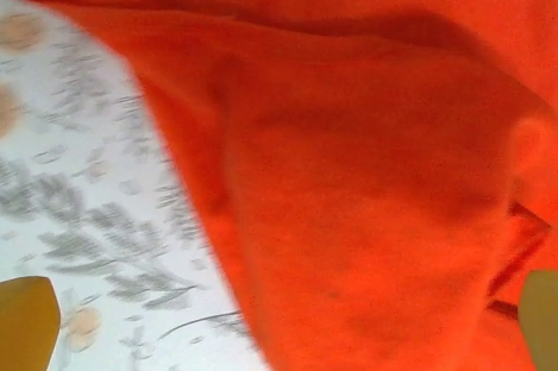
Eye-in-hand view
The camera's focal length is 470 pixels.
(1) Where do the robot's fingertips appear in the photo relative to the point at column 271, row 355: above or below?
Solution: Above.
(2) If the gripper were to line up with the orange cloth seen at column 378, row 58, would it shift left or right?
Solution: Right.
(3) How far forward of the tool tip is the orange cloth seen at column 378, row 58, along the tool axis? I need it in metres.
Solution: ~0.138 m.
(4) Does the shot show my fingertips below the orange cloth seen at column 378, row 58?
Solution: Yes.
